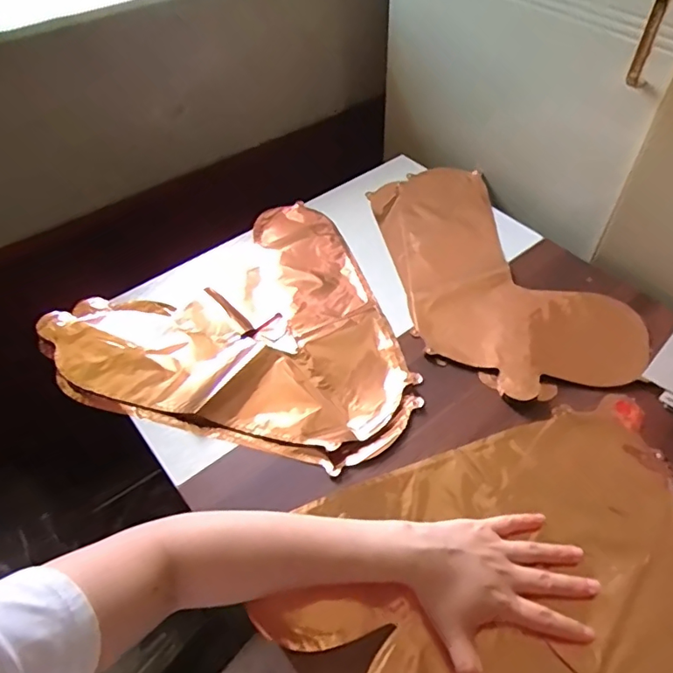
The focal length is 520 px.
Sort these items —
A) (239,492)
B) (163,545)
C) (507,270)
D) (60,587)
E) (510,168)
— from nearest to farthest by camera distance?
(60,587) < (163,545) < (239,492) < (507,270) < (510,168)

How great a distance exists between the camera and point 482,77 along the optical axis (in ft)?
3.410

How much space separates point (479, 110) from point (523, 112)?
90 millimetres

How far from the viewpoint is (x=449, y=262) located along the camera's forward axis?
2.299 feet

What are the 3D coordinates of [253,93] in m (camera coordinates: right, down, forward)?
(-0.162, -0.473, 1.017)

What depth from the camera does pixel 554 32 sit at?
1.007 meters

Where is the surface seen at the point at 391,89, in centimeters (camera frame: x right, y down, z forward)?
(10.3, -46.8, 99.2)

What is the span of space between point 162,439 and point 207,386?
0.070 metres

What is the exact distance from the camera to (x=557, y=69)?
40.92 inches

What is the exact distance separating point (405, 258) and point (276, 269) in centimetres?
17.8

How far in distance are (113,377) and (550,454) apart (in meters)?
0.468

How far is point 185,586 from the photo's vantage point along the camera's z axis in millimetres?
394

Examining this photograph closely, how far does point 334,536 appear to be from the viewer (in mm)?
417

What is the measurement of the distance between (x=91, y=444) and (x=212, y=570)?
69.9 centimetres

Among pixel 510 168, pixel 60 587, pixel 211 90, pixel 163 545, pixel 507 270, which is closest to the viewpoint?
pixel 60 587

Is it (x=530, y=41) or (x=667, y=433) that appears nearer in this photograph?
(x=667, y=433)

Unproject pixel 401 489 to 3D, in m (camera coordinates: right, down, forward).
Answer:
(0.062, 0.145, 0.496)

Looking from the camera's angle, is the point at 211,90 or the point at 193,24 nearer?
the point at 193,24

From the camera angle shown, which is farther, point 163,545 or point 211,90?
point 211,90

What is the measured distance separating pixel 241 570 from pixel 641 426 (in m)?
0.416

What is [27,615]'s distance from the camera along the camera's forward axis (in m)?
0.293

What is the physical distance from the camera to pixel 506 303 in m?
0.639

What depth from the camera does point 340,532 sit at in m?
0.419
